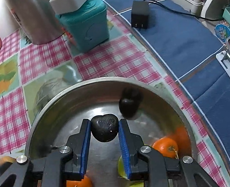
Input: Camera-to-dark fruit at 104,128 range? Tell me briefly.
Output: 117 mm or so.
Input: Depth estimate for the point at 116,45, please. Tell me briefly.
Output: Depth: 270 mm.
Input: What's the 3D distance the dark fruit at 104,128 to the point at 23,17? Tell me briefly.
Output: ~282 mm
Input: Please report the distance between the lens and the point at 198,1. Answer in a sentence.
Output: The point at 198,1 sits about 313 mm away.
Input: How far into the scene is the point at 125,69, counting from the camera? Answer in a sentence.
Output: It's roughly 244 mm from the lens.
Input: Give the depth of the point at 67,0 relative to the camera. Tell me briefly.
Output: Roughly 166 mm from the viewpoint.
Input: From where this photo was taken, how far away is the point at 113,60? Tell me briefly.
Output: Maybe 254 mm.
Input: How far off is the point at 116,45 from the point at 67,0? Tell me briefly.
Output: Straight line: 133 mm.
